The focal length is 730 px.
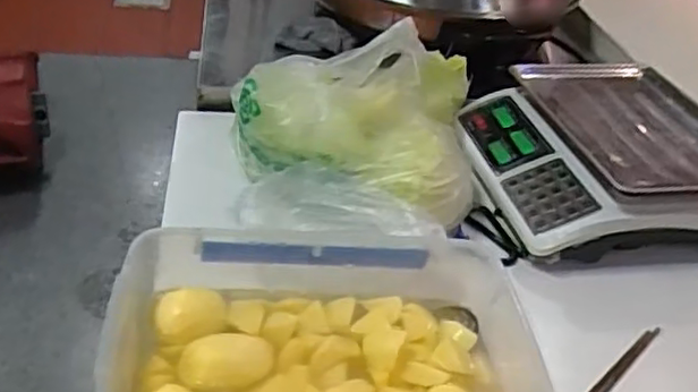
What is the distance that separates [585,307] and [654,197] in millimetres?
162

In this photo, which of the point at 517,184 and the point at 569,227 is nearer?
the point at 569,227

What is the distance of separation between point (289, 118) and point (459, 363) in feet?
1.089

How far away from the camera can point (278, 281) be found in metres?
0.776

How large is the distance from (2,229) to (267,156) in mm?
1425

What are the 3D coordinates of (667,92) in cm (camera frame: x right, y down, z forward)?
(47.1, -15.4, 110.1)

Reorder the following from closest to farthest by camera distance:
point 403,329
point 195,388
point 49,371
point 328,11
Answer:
point 195,388, point 403,329, point 328,11, point 49,371

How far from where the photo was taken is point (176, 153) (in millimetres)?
1080

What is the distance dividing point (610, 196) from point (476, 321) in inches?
11.15

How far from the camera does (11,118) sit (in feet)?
6.701

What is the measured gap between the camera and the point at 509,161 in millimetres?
1003

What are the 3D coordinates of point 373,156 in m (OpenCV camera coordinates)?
(0.028, -0.046, 0.850)

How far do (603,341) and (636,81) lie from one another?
1.584 ft

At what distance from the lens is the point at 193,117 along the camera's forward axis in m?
1.070

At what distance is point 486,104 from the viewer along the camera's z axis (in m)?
1.105

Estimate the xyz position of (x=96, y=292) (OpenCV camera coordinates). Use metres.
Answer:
(-0.647, 0.248, 1.827)

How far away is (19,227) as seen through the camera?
2.021 m

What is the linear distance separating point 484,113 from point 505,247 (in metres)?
0.257

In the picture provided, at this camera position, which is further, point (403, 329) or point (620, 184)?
point (620, 184)

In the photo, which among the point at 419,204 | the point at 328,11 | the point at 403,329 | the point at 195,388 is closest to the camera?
the point at 195,388

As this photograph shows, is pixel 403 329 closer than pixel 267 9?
Yes

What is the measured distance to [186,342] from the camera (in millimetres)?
669

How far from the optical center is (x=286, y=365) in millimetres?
671
